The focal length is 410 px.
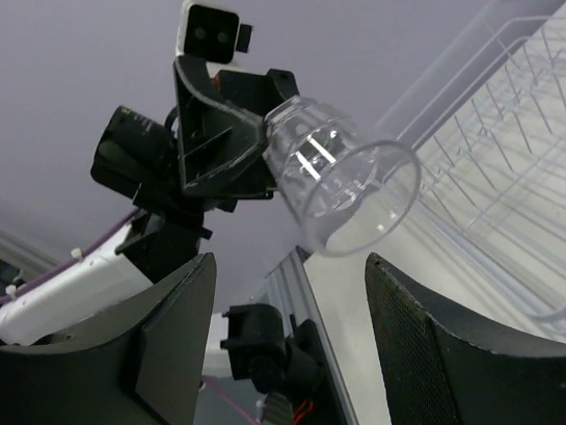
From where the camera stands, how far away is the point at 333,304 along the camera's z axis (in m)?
0.618

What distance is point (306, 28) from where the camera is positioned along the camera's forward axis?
24.53 inches

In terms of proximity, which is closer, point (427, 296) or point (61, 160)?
point (427, 296)

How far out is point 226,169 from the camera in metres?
0.252

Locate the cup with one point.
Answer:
(341, 173)

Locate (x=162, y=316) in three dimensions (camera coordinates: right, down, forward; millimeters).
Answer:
(-27, 23, 91)

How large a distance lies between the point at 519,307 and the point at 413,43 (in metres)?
0.450

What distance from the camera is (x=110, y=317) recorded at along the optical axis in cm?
8.9

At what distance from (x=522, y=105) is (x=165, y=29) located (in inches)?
20.38

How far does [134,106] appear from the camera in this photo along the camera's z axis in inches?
24.54

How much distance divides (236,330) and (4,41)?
1.672 feet

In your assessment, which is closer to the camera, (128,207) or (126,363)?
(126,363)

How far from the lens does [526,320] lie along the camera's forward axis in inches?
15.22

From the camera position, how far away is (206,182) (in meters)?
0.264

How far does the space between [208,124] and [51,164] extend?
0.504 meters

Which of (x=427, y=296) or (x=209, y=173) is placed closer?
(x=427, y=296)

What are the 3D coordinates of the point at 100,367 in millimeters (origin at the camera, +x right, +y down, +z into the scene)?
(-28, 23, 62)

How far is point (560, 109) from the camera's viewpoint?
0.500m
